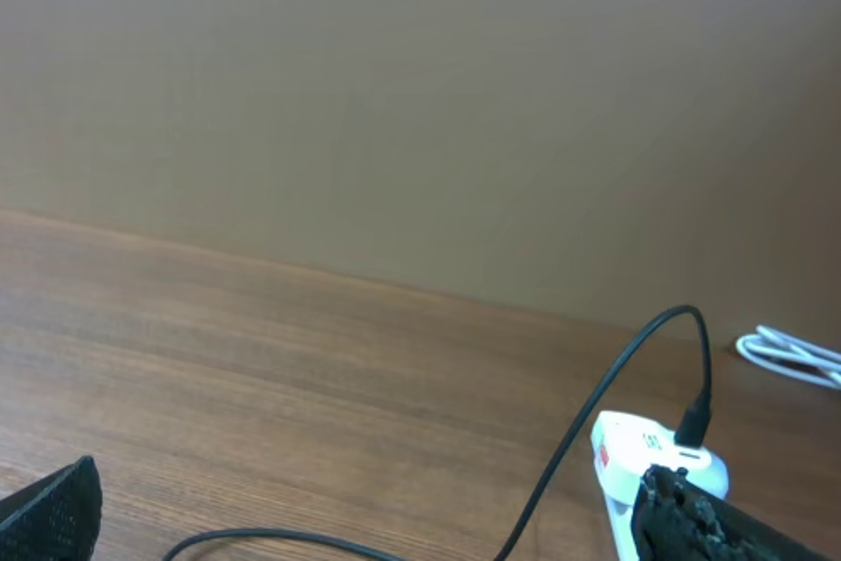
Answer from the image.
From the wrist camera, does the white adapter near <630, 437> show up left or right of the gripper?
Answer: right
How far should I advance the hand so its fingertips are level with the white adapter near <630, 437>? Use centimetres. No need to be exact.
Answer: 20cm
